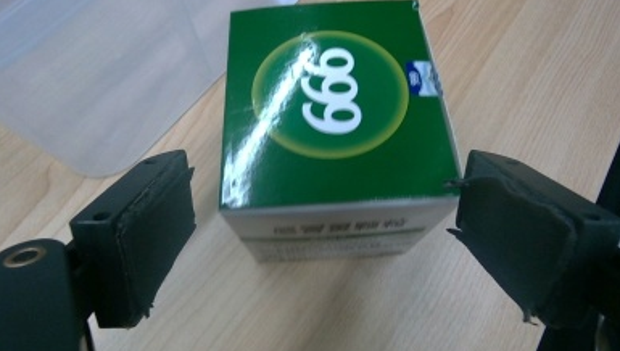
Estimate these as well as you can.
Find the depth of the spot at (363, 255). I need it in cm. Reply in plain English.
It's roughly 16.7 cm from the lens.
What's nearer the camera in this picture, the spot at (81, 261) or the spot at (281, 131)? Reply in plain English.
Closer: the spot at (81, 261)
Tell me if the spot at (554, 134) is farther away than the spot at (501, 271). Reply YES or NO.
YES
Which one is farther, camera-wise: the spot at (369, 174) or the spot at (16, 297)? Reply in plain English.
My answer is the spot at (369, 174).
